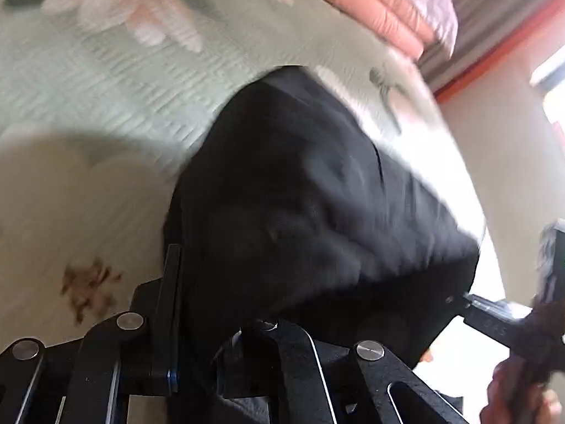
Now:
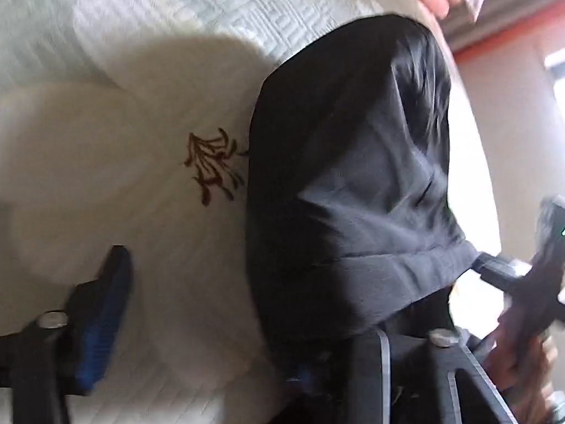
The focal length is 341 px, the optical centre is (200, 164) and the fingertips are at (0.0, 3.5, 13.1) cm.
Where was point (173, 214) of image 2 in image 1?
[51, 331]
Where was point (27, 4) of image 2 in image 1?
out of view
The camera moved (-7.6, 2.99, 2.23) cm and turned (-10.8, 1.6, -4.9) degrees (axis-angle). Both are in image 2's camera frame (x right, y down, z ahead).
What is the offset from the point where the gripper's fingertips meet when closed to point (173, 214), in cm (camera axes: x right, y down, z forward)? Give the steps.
Same point in image 1: (51, 331)
Lens distortion: too large to triangulate
Estimated depth ≈ 13.1 cm
Right of the camera = (x − centre x) × depth / focal length = (173 − 200) × 13.1 / 341 = -1.0 cm
Down from the camera = (y − centre y) × depth / focal length = (214 − 164) × 13.1 / 341 = 1.9 cm
From the fingertips = (right, down, depth) − fingertips = (-1.0, 1.9, 13.1) − (0.0, 3.5, 13.1) = (-1.0, -1.6, 0.0) cm
Between the fingers? maybe
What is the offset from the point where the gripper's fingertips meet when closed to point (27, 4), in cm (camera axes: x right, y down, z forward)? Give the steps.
Same point in image 1: out of view, so can't triangulate
Estimated depth ≈ 11.9 cm
Right of the camera ≈ -7.3 cm
Down from the camera ≈ -6.8 cm
From the fingertips = (right, down, depth) − fingertips = (-7.3, -6.8, 11.9) − (0.0, 3.5, 13.1) = (-7.3, -10.3, -1.2) cm
Between the fingers? no
